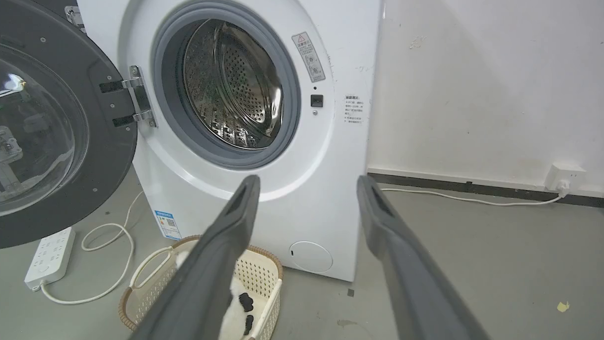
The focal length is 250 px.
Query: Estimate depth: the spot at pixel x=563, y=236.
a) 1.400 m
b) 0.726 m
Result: b) 0.726 m
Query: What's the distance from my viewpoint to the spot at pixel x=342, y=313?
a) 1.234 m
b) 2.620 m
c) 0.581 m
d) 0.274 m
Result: c) 0.581 m
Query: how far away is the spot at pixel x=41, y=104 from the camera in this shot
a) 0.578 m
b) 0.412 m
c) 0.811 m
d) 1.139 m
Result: b) 0.412 m
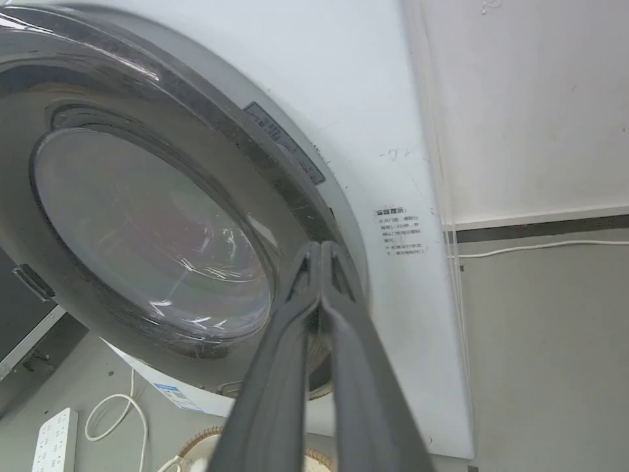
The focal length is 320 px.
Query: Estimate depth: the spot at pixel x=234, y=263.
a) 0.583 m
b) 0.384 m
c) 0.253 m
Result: b) 0.384 m
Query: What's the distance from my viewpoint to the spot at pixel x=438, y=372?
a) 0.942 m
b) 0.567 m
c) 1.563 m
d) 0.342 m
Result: d) 0.342 m
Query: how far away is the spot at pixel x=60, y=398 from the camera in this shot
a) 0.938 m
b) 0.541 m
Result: a) 0.938 m
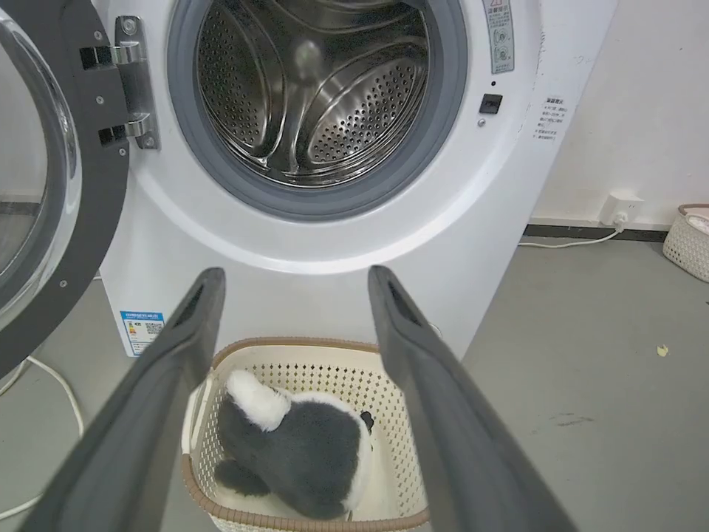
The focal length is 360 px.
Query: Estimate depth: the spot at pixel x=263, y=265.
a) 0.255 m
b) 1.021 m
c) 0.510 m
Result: c) 0.510 m
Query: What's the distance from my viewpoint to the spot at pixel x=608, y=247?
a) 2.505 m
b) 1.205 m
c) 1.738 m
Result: b) 1.205 m
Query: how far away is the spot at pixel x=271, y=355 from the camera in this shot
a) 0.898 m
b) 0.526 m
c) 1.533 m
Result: b) 0.526 m
